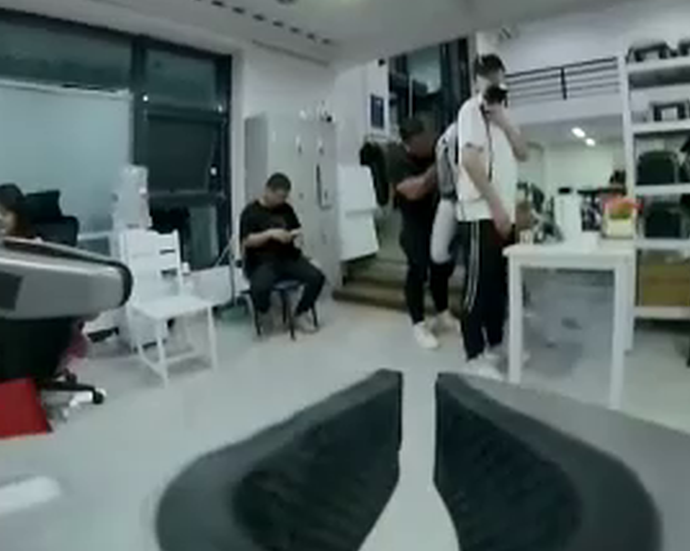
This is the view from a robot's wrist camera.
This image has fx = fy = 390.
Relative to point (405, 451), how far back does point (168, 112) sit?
1.84m.
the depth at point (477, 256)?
2.02m.
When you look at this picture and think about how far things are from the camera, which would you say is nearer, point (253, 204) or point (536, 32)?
Point (253, 204).
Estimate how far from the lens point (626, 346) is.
2.12m.
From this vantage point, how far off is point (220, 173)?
4.09m.
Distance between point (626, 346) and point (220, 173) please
4.01m.
